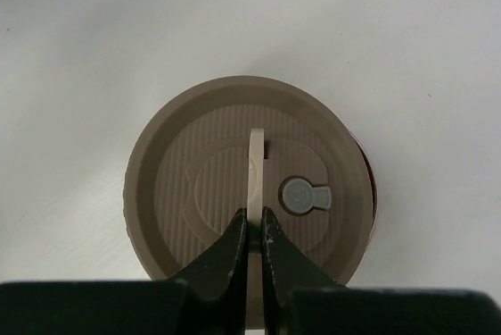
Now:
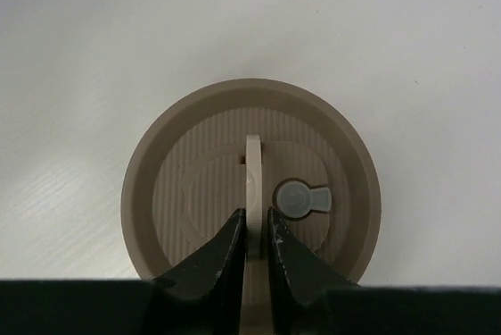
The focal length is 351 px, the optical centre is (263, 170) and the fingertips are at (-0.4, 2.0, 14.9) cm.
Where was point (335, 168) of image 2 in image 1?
[334, 169]
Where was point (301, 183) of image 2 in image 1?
[305, 181]
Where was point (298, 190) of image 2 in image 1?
[302, 187]
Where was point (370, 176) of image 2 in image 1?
[364, 178]
